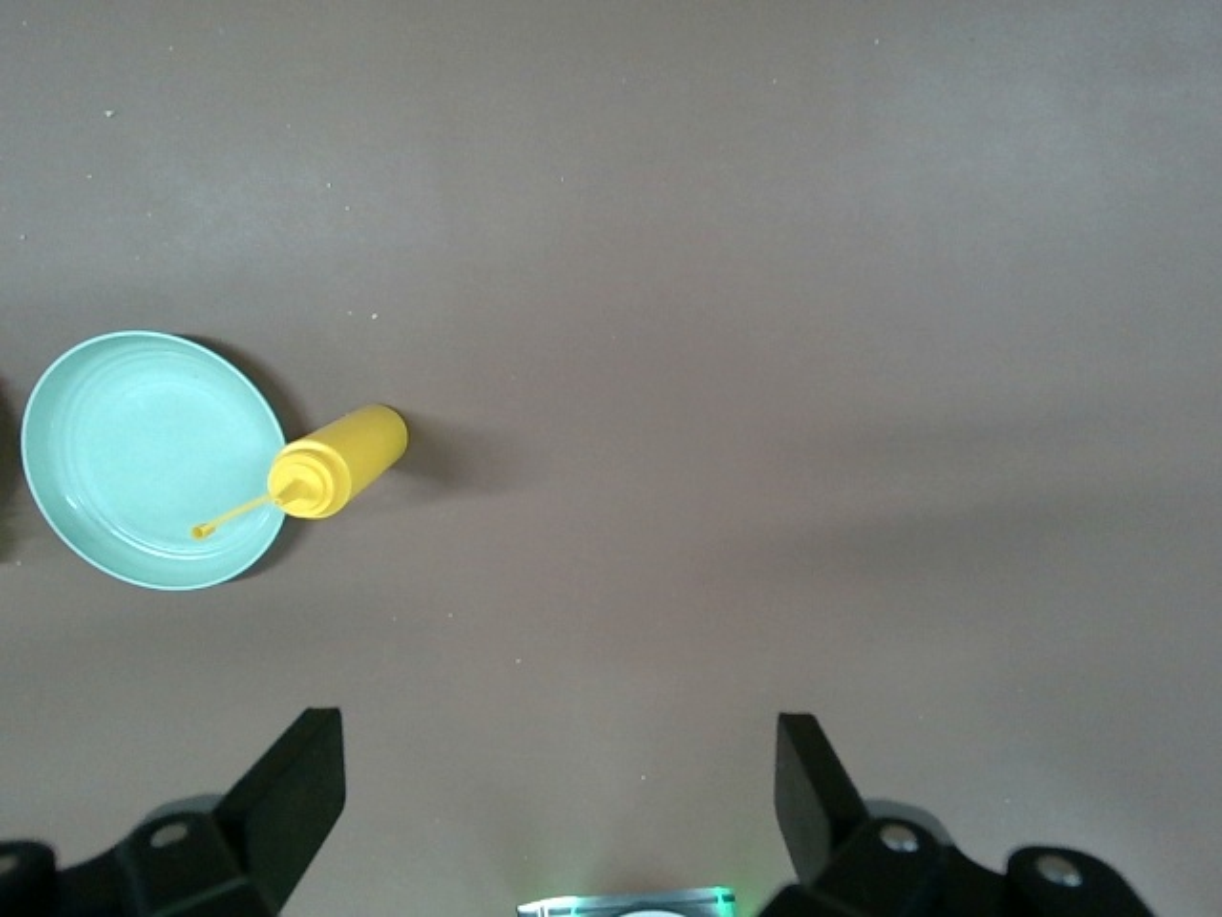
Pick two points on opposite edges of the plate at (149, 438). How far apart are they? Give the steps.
Actual size ≈ 19.7 cm
Opposite edges: (149, 587), (155, 333)
Apparent size = sqrt((155 - 149)^2 + (587 - 333)^2) = 254 px
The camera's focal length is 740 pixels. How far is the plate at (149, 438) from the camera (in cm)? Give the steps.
Depth = focal length * actual size / apparent size = 740 * 19.7 / 254 = 57.4 cm
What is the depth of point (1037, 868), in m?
0.096
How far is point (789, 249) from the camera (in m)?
0.532
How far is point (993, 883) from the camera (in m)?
0.101
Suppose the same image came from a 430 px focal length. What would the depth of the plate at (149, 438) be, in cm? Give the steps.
Depth = focal length * actual size / apparent size = 430 * 19.7 / 254 = 33.4 cm
